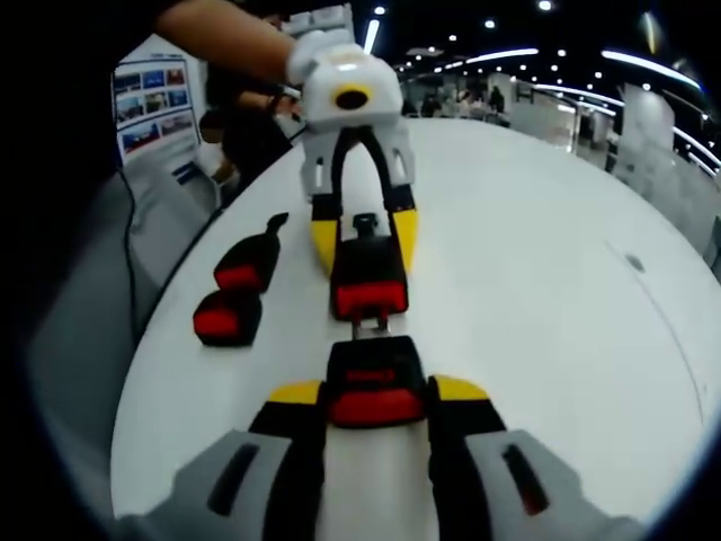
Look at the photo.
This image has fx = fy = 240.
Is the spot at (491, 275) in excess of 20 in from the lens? no
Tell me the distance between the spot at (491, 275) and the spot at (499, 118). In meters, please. 5.957 m
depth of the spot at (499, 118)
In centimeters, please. 393.9 cm
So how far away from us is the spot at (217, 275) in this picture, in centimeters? 17.4 cm
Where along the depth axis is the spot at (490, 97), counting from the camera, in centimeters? 378.1 cm
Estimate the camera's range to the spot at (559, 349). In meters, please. 0.122 m
